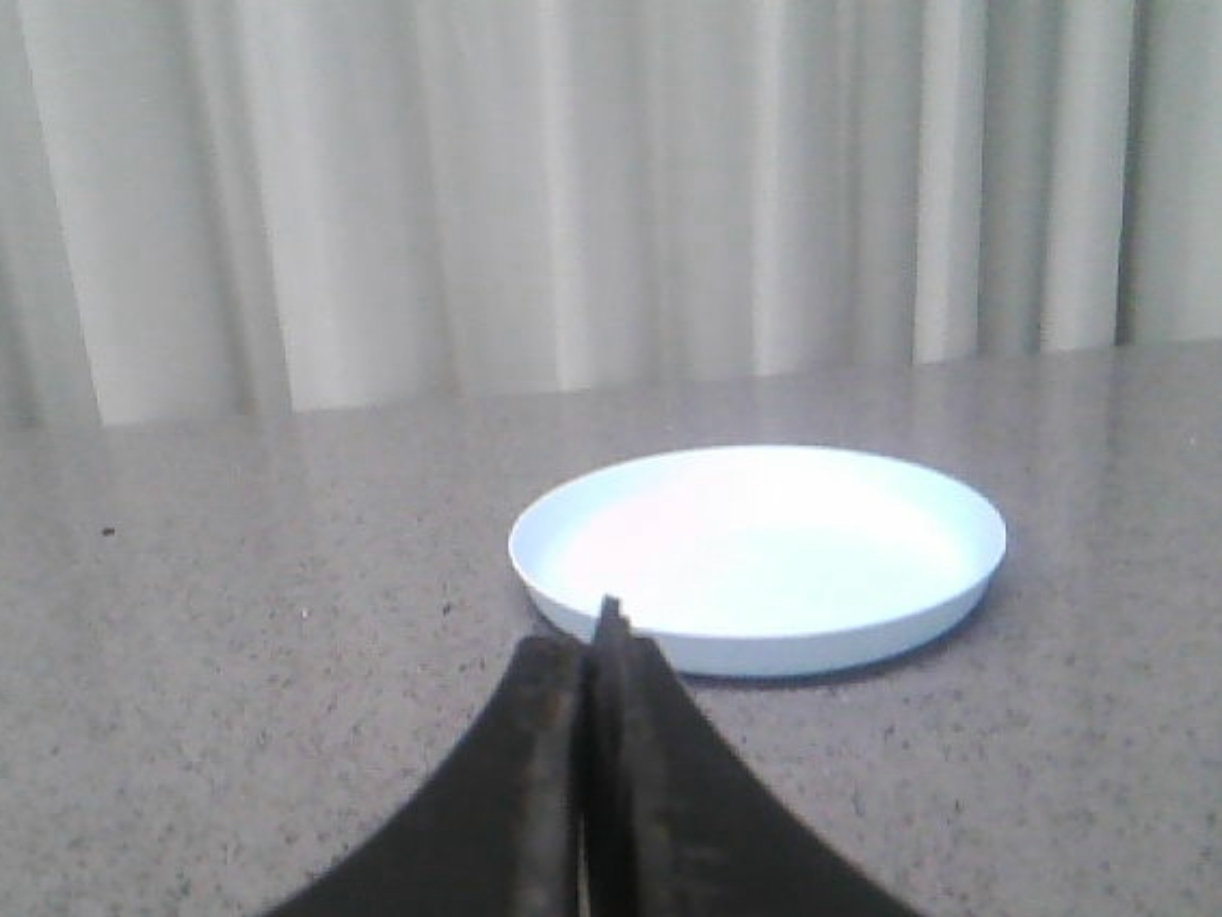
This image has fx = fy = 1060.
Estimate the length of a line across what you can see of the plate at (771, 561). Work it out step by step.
Actual size ≈ 17.2 cm
Opposite edges: (513, 561), (998, 561)
Size in pixels = 998 − 513 = 485 px
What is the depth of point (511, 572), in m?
0.435
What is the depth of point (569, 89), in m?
0.655
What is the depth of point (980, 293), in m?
0.720
